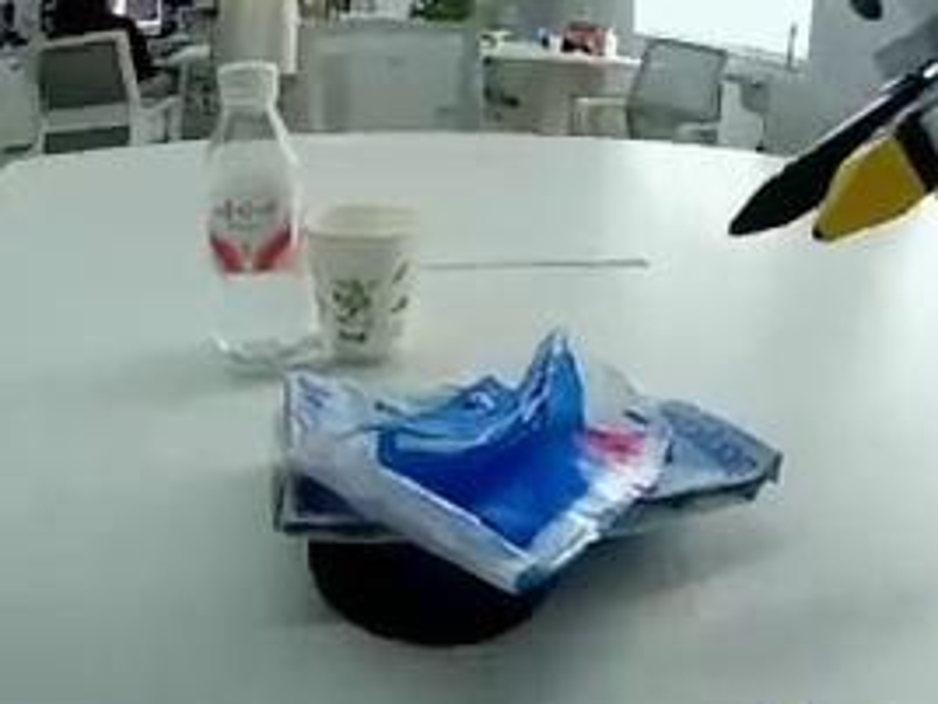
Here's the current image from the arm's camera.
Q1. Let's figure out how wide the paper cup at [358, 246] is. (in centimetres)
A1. 6 centimetres

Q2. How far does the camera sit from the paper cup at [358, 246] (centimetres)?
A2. 40 centimetres

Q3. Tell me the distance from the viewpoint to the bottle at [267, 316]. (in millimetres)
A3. 414 millimetres

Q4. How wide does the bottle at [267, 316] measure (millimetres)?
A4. 51 millimetres

